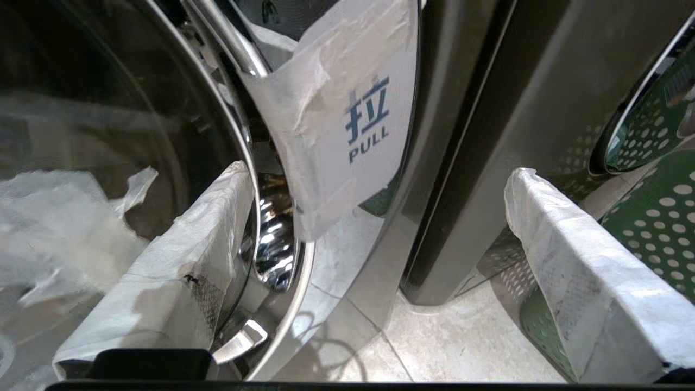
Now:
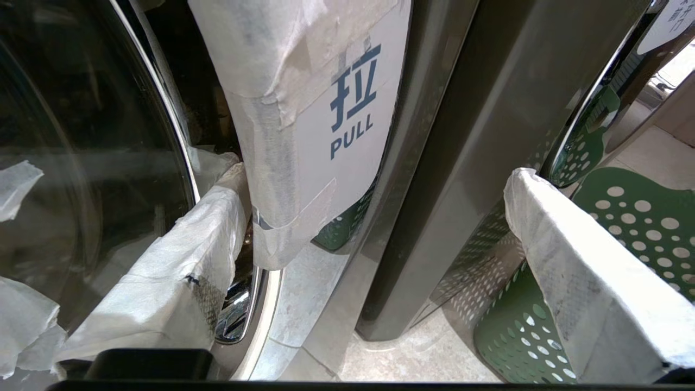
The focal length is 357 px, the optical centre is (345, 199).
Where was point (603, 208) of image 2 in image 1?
[683, 193]
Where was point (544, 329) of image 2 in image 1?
hidden
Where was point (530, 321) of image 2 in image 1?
hidden
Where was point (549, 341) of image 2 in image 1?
hidden
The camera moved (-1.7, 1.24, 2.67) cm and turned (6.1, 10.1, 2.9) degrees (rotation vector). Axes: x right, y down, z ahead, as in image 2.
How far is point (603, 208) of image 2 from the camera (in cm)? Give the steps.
In image 1: (683, 193)
Lens distortion: small
With the camera's turn undone = (683, 193) rotated by (-6.1, -10.1, -2.9) degrees = (580, 216)
Parallax in x = 580 − 603 = -23 px
Pixels from centre = 580 − 345 = 235 px
Depth = (focal length × move right − pixels from centre × move ahead) ÷ parallax = (357 × (-1.7) − 235 × 2.67) ÷ (-23) = (-606.9 − 627.45) ÷ (-23) = -1234.35 ÷ (-23) = 53.7 cm
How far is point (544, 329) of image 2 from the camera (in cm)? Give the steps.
In image 1: hidden, so can't triangulate
Estimated depth ≈ 40.0 cm
